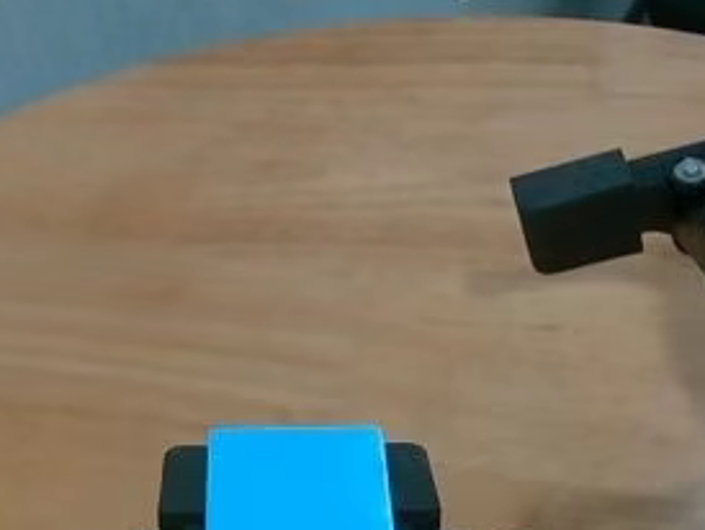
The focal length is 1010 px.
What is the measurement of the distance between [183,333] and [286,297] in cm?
3.8

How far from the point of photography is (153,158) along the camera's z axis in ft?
1.366

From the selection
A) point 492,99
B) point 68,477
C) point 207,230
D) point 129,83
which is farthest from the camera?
point 129,83

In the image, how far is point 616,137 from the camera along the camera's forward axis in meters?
0.386

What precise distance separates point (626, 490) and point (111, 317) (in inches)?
7.01

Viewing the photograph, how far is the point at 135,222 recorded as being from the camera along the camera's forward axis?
1.274 ft

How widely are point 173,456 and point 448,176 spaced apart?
0.785ft

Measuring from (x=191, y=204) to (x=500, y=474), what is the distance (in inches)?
6.48

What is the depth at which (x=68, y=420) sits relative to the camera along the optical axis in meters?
0.324

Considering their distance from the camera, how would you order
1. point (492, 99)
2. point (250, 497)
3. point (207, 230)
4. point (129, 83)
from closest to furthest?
point (250, 497), point (207, 230), point (492, 99), point (129, 83)

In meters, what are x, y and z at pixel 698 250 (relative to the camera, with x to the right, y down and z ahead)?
(0.052, -0.002, 0.161)

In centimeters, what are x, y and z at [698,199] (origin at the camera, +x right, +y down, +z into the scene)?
(5.2, -1.0, 15.9)

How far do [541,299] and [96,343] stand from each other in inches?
5.93

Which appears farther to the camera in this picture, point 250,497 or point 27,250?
point 27,250

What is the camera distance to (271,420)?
31.5cm

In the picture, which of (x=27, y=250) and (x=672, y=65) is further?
(x=672, y=65)

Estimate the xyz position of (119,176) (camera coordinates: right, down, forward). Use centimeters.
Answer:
(-9.7, -3.7, 41.1)

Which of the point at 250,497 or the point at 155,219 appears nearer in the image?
the point at 250,497

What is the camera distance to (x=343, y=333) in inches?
13.24

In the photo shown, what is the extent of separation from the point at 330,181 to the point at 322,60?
0.271 ft

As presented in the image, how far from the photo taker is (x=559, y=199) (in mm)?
162

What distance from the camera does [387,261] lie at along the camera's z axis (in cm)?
35.7

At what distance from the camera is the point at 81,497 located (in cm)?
30.4
